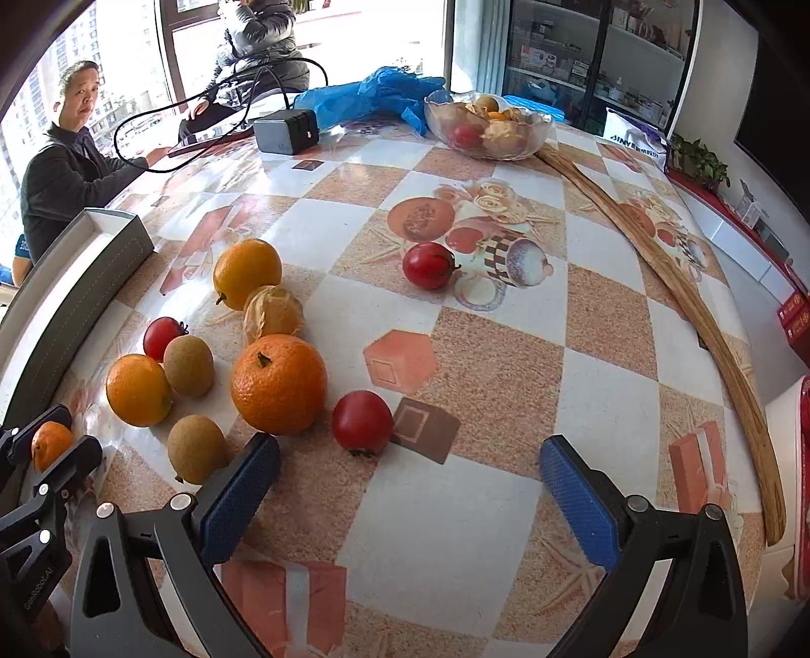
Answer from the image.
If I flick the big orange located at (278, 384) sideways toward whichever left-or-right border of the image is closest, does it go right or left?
left

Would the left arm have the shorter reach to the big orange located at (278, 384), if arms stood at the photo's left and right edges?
yes

